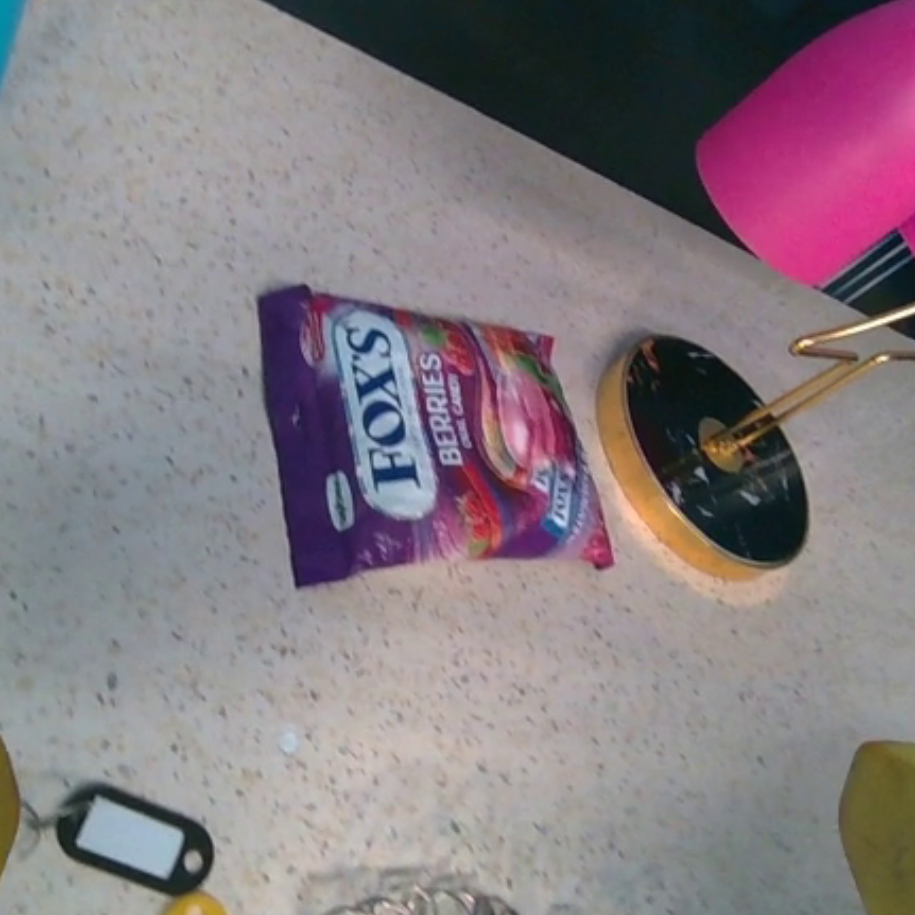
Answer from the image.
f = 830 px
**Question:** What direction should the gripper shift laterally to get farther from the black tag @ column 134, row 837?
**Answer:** right

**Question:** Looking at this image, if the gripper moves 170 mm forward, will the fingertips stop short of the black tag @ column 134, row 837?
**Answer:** nope

